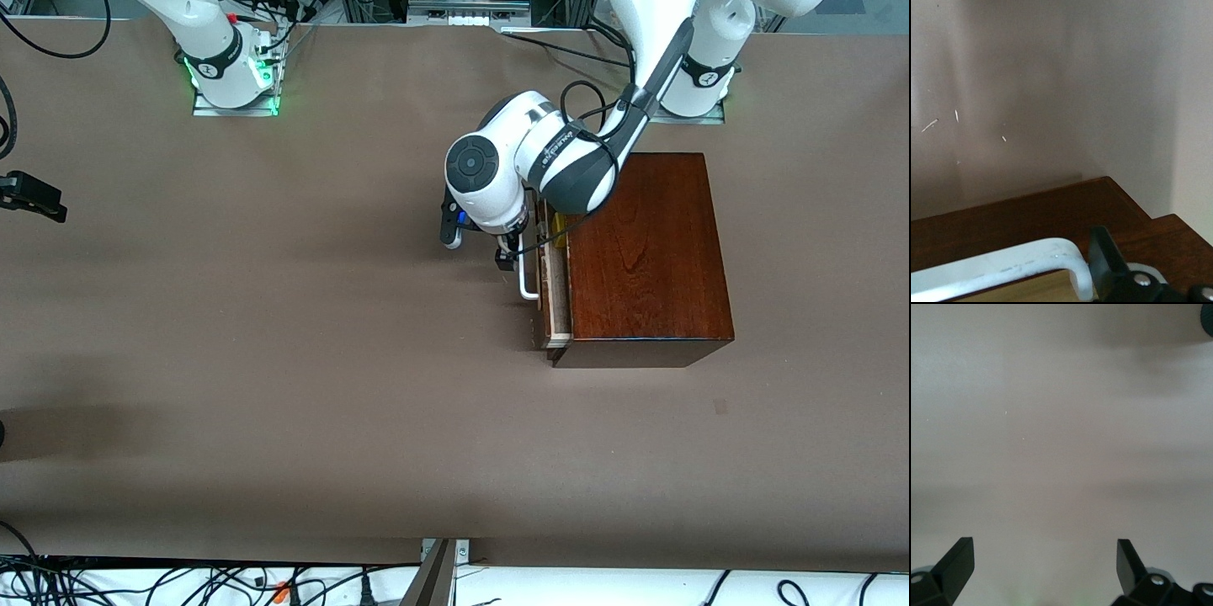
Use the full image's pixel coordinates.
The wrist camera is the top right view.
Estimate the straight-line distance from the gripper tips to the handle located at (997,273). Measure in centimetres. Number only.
3.1

